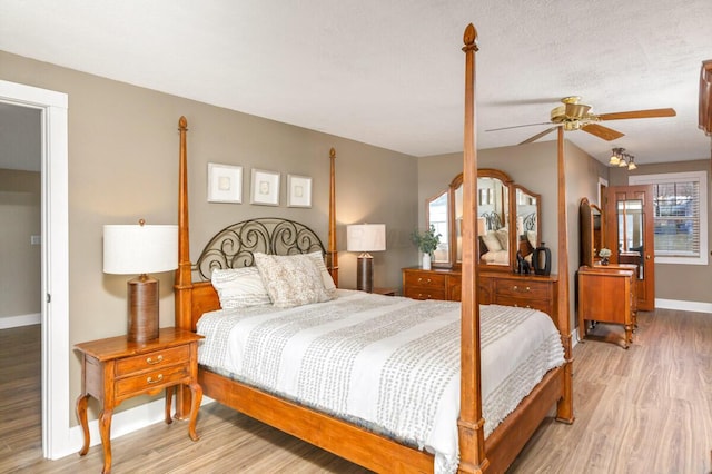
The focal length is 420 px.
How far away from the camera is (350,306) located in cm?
337

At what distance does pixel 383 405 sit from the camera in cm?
202

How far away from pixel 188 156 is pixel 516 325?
2.78 m

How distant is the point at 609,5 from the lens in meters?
1.95

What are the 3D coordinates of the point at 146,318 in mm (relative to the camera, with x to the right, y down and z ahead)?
(-1374, 536, 2742)

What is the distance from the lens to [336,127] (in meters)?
4.31

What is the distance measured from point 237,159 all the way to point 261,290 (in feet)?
3.96

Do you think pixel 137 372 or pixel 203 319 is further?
pixel 203 319

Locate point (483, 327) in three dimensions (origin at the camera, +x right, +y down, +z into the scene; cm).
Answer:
(80, 57, 262)

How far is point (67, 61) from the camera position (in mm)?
2643

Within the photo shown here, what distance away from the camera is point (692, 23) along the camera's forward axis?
212 centimetres

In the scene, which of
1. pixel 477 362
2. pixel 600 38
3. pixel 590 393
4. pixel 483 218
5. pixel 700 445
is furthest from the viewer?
pixel 483 218

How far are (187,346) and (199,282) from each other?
71 centimetres

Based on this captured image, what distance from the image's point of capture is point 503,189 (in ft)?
17.4

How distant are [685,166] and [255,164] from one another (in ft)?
22.4

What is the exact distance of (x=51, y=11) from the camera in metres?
2.02

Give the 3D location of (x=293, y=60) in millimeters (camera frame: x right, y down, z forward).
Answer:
(-392, -1099, 2607)

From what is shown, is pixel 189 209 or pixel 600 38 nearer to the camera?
pixel 600 38

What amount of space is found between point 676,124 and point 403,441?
4.28 m

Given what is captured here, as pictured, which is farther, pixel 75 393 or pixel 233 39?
pixel 75 393

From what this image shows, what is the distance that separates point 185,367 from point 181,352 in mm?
114

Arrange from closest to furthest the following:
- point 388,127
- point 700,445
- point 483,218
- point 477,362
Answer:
1. point 477,362
2. point 700,445
3. point 388,127
4. point 483,218

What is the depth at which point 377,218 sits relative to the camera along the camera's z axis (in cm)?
538
